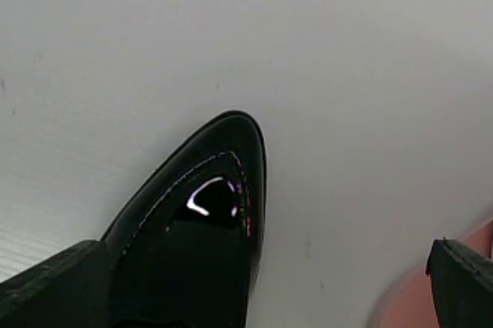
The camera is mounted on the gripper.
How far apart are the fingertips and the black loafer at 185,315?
0.153 m.
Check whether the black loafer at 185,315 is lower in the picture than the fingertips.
Yes.
